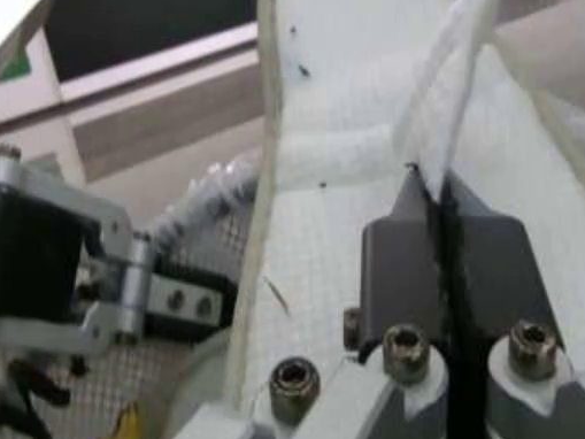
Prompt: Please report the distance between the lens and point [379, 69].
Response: Along the camera's viewing axis, point [379, 69] is 17.6 cm out.

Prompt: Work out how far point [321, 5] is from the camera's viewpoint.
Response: Point [321, 5] is at a depth of 20.0 cm.

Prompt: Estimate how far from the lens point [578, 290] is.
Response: Measured from the camera, point [578, 290] is 12.4 cm away.

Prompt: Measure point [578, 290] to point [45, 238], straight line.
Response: Going straight from point [578, 290] to point [45, 238] covers 14.8 cm.

